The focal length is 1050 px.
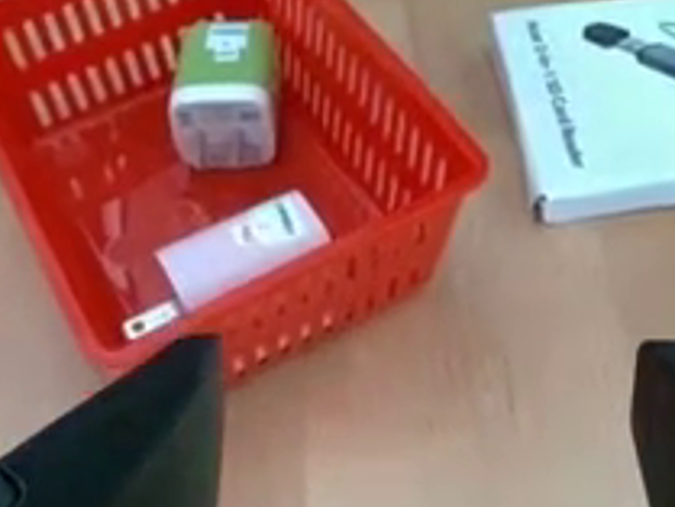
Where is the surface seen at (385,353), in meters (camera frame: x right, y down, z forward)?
(0.014, 0.029, 0.306)

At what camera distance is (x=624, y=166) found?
324 mm

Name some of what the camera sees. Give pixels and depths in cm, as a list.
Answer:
- red basket (46, 101): 35.8 cm

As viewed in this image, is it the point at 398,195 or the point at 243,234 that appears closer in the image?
the point at 243,234

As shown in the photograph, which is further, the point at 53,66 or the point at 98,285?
the point at 53,66

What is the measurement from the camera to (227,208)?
0.341 meters

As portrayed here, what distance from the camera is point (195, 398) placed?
0.297 ft

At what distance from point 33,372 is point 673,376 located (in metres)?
0.247

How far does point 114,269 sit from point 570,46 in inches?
6.68

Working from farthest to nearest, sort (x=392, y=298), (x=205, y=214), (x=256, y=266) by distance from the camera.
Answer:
(x=205, y=214) > (x=392, y=298) > (x=256, y=266)

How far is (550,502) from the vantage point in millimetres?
274

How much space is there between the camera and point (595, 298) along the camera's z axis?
31.1cm

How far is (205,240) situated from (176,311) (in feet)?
0.069

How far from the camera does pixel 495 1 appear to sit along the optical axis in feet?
1.303

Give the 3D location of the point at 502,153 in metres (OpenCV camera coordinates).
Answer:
(0.055, -0.034, 0.350)

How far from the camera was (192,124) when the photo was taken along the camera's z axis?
33.5 centimetres

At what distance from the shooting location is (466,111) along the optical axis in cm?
36.4

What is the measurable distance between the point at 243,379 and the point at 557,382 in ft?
0.290
